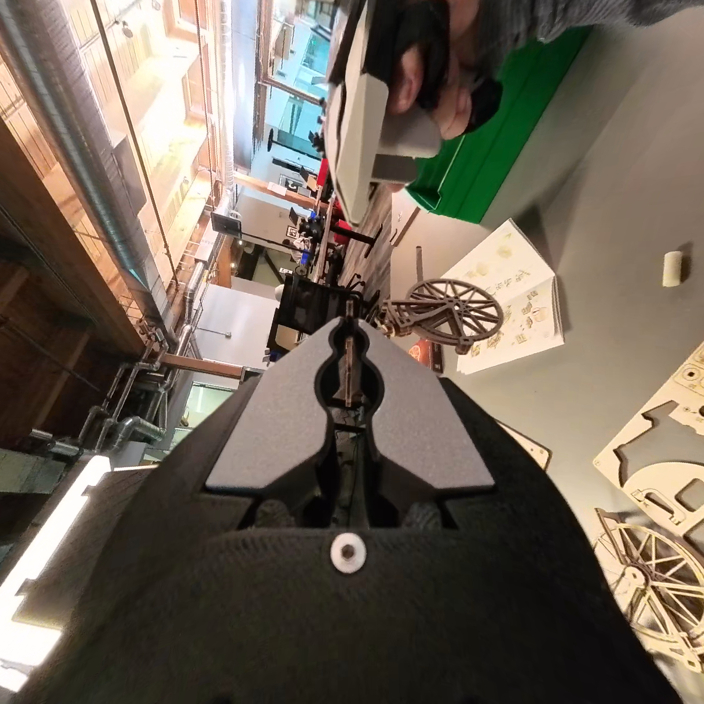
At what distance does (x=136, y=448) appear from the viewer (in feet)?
13.87

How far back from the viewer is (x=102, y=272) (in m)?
3.80

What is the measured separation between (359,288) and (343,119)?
13.296 ft

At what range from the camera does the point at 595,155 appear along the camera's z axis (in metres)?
0.34

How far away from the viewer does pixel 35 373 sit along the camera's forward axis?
3260 mm

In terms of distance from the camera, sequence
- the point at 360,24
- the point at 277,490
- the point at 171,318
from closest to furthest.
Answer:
the point at 277,490 → the point at 360,24 → the point at 171,318

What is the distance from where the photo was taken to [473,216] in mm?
512

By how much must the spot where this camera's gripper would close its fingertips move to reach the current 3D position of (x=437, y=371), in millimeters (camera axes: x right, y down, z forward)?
(154, 50, 378)

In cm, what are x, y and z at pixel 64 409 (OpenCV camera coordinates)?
(-367.4, 72.9, 377.8)

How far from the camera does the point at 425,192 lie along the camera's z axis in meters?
0.66

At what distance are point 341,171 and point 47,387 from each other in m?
4.58

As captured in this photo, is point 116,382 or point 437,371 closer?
point 437,371

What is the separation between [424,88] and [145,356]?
5.52 meters

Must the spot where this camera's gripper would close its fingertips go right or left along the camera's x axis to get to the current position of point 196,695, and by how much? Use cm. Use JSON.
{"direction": "left", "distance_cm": 2.0}

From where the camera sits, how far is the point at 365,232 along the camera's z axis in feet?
15.01

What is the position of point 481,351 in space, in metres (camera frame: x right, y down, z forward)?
(0.186, -0.001, 0.424)

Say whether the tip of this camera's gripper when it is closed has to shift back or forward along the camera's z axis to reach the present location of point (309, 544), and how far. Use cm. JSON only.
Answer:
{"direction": "back", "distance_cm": 10.1}

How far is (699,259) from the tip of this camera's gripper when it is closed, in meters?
0.29

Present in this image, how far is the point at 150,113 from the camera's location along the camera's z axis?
3758 millimetres

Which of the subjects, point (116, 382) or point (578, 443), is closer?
point (578, 443)

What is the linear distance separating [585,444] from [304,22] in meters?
6.83

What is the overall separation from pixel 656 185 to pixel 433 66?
0.26m

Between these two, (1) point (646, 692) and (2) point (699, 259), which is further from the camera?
(2) point (699, 259)

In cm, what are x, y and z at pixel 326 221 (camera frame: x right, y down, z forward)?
(-28.2, -146.6, 331.3)

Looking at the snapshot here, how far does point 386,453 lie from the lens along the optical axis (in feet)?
0.23

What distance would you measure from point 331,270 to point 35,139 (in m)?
3.07

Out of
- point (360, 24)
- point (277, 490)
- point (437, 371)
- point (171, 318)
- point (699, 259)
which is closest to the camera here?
point (277, 490)
